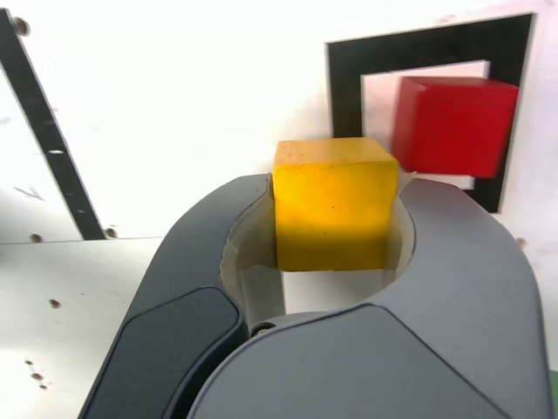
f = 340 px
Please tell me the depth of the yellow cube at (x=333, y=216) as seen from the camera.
about 10.6 cm
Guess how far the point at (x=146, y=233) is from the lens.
about 24.5 cm
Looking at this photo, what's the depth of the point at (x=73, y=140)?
about 21.8 cm
